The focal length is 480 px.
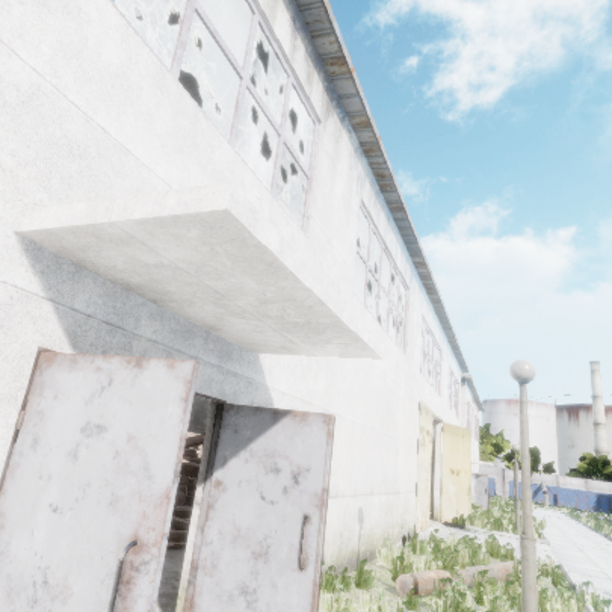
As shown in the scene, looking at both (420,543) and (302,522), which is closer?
(302,522)

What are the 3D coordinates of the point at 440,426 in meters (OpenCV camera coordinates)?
(5.53, 5.02, 21.02)

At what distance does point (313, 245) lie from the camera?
7407mm

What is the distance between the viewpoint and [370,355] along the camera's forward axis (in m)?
4.93

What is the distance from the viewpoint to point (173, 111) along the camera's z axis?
4179 mm

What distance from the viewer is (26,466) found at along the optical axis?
269 centimetres

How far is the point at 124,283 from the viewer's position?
3.49 metres

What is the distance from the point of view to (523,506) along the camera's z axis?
20.6 feet

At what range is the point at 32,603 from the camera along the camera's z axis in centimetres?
240

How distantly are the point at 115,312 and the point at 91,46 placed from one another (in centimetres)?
194

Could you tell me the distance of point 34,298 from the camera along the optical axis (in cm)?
289

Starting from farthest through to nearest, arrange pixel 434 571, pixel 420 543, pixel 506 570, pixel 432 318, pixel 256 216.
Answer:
pixel 432 318 > pixel 420 543 > pixel 506 570 > pixel 434 571 > pixel 256 216

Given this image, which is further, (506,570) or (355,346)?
(506,570)

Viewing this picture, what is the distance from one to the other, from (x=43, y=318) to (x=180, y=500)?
8.35m

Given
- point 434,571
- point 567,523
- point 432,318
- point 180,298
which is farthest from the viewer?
point 567,523

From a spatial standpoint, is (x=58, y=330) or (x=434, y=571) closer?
(x=58, y=330)

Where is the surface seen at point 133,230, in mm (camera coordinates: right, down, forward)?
(-940, -413, 2539)

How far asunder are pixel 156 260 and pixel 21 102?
1.27 meters

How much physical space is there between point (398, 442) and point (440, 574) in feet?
15.2

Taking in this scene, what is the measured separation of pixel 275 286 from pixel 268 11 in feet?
15.0

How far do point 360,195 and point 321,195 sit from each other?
2.37 metres

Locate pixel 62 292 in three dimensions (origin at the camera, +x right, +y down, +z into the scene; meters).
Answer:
(-1.63, -0.09, 3.09)

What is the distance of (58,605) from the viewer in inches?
92.3
